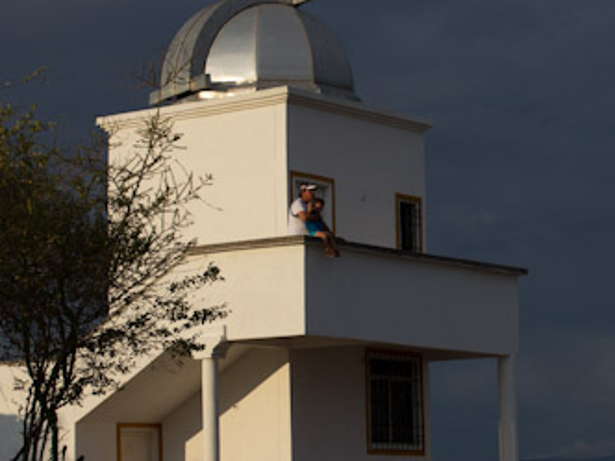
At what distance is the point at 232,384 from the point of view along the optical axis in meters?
24.2

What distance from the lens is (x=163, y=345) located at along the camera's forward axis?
67.1 ft

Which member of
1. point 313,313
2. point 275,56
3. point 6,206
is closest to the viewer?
point 6,206

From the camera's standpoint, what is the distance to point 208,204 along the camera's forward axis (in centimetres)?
2479

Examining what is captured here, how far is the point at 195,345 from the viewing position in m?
21.3

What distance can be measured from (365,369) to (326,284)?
2.84 meters

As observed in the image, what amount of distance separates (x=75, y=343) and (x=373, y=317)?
22.0ft

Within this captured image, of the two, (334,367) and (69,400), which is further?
(334,367)

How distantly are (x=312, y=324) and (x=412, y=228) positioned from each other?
4.73 m

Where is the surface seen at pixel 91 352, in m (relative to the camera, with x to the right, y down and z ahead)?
(-2.33, 1.32, 18.17)

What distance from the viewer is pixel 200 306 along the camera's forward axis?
22608mm

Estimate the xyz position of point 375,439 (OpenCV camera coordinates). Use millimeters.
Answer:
(1001, 3101, 24729)

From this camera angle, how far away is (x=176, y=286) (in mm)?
19432

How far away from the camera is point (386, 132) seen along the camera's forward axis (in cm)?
2584

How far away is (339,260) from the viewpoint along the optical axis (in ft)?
73.6

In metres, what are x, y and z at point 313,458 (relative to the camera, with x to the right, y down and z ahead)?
(0.09, 3.24, 23.75)

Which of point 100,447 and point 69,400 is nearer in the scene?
point 69,400

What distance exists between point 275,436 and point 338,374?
1.39 metres

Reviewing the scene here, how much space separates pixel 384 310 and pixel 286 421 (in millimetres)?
2146

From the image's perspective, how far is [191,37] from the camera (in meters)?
26.6

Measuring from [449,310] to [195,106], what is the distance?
482cm

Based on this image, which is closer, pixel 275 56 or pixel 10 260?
pixel 10 260

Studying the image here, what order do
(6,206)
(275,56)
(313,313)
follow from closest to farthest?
(6,206) → (313,313) → (275,56)
